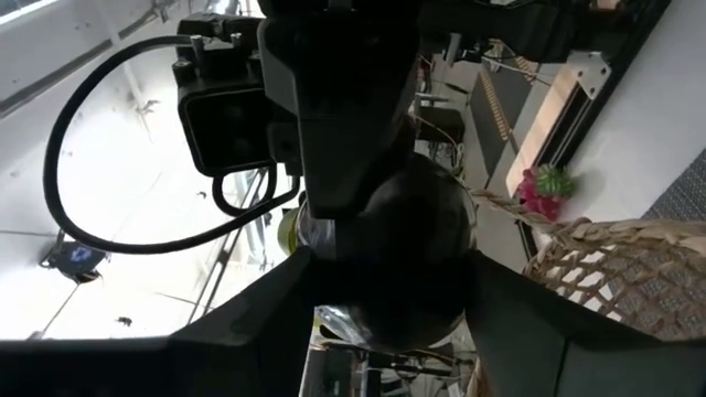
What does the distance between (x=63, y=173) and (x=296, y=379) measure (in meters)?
2.841

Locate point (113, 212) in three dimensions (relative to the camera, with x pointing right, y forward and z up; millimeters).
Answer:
(-1866, 2715, -79)

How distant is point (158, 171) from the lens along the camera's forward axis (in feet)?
10.545

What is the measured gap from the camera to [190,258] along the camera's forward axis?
396.9cm

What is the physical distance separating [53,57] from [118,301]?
1854 millimetres

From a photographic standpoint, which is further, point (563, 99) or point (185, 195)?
point (185, 195)

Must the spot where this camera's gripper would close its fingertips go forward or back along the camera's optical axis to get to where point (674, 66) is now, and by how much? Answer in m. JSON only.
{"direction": "forward", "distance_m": 0.267}

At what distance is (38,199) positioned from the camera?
6.812ft

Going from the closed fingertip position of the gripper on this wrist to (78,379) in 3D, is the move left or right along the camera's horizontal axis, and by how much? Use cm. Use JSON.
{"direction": "left", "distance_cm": 3.8}

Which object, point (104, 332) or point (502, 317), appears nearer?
point (502, 317)

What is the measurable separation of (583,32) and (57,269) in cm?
268.8

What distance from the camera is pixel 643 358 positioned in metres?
0.045

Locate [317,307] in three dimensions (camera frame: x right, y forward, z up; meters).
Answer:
(-0.011, 0.102, -0.030)

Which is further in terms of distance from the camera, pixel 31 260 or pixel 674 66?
pixel 31 260

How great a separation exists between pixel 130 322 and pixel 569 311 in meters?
3.748

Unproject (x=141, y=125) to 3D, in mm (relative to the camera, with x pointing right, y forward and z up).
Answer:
(-1768, 2921, 634)

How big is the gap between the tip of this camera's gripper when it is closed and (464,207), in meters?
0.028

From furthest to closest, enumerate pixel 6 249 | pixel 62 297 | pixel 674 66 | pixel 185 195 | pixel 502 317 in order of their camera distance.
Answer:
pixel 185 195 → pixel 62 297 → pixel 6 249 → pixel 674 66 → pixel 502 317

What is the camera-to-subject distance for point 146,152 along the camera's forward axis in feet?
9.876

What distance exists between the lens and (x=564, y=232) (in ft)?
0.821

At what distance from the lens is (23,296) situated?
2068 millimetres

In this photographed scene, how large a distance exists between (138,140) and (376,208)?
3361 mm

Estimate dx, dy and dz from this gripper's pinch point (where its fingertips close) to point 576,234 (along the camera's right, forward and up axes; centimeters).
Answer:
(14.3, 13.7, -0.3)

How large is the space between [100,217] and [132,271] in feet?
2.147

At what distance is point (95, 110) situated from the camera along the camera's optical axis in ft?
8.002

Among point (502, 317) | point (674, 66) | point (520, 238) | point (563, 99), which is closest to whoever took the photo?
point (502, 317)

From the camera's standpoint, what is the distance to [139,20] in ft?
8.930
